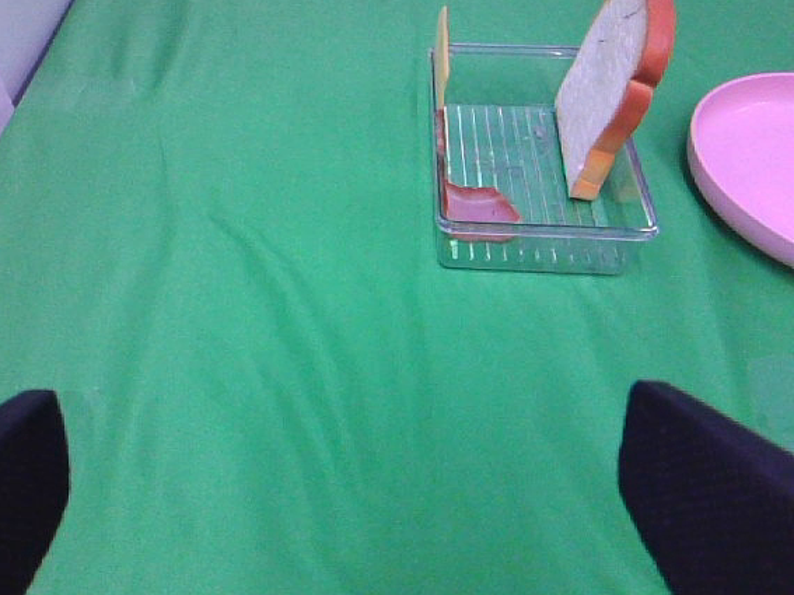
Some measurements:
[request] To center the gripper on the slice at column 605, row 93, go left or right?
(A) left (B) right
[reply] B
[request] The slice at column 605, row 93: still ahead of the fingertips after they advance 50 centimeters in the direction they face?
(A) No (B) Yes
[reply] A
